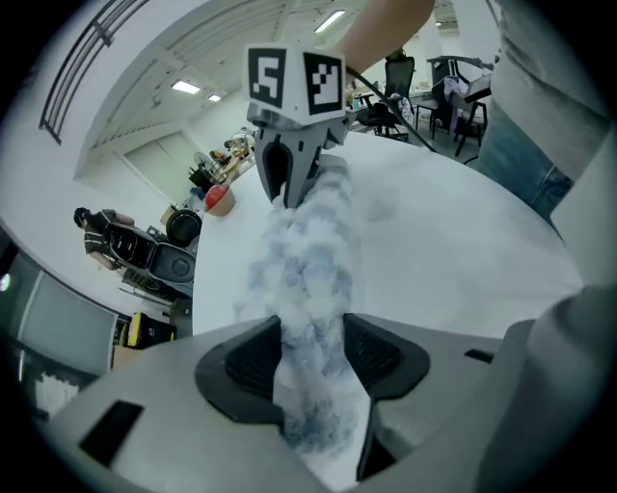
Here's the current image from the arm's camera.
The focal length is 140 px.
Question: farther from camera: the surface at column 388, row 232 than the surface at column 274, row 190?
A) No
B) Yes
Answer: A

Question: what is distance between the surface at column 264, row 205 and the surface at column 388, row 232
A) 14.6 cm
B) 26.6 cm
C) 8.1 cm
Answer: B

Question: Could you estimate how far the surface at column 246, row 206 is from the camera?
A) 69.7 cm
B) 133.2 cm
C) 254.6 cm
D) 36.5 cm
Answer: D

